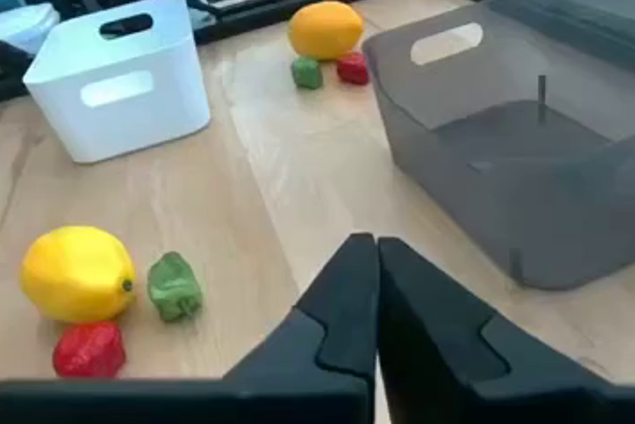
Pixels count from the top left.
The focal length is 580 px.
Q1. Calculate the tool-frame translation, excluding approach, that aligns the gripper with the red pepper at (x=90, y=354).
A. left 0.12 m / down 0.13 m B. left 0.12 m / up 0.13 m C. right 0.12 m / up 0.13 m D. right 0.12 m / down 0.13 m
A1. A. left 0.12 m / down 0.13 m

Q2. How far forward of the tool tip is the yellow fruit at (x=78, y=273), along the tool axis?
A. 0.24 m B. 0.16 m C. 0.08 m D. 0.11 m
A2. B. 0.16 m

Q3. vertical offset of the yellow fruit at (x=78, y=273) from the tool axis in the end effector's frame?
A. down 0.11 m B. up 0.11 m
A3. A. down 0.11 m

Q4. By how much, and which way, is the yellow fruit at (x=78, y=273) off to the side of the gripper?
A. right 0.14 m B. left 0.14 m
A4. B. left 0.14 m

Q5. What is the remaining forward travel for the fingers to reach the red pepper at (x=90, y=354)?
A. 0.06 m B. 0.09 m C. 0.13 m
A5. C. 0.13 m

